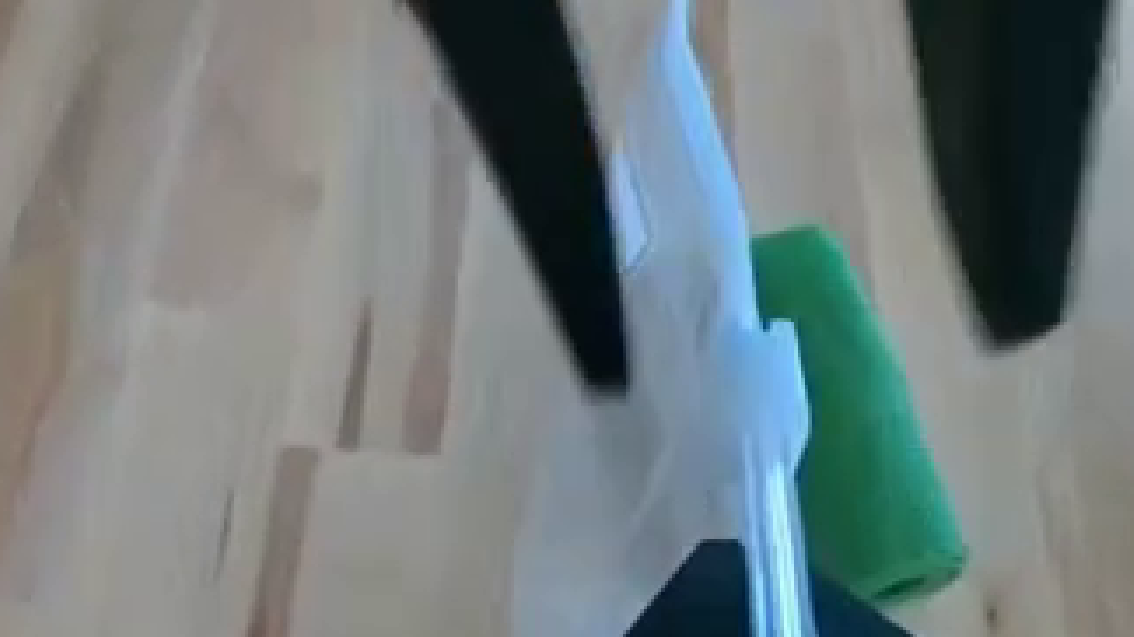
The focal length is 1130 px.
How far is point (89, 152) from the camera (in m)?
0.337
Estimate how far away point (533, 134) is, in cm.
7.6
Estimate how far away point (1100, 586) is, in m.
0.324
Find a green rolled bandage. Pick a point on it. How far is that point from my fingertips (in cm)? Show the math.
Where the fingertips would meet: at (757, 589), depth ≈ 10.9 cm
Green rolled bandage: at (855, 446), depth ≈ 28.5 cm
Ahead = object depth − fingertip depth = 28.5 − 10.9 = 17.6 cm
Right of the fingertips ≈ 4.2 cm
Down from the fingertips ≈ -0.6 cm
Total distance = √(ahead² + right² + down²) = √(17.6² + 4.2² + (-0.6)²) = 18.1 cm
